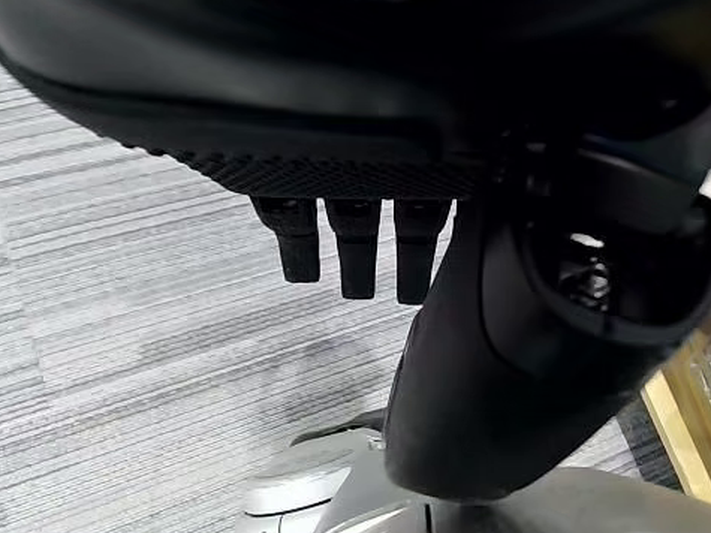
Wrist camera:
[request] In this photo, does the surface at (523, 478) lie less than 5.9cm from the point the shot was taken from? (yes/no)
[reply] no
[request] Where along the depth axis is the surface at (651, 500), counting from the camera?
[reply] 9.2cm from the camera.
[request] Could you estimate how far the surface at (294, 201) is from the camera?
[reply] 11.6cm or so.
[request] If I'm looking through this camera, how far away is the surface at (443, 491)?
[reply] Estimated at 9.1cm.
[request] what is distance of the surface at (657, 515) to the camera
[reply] 8.6cm, roughly.
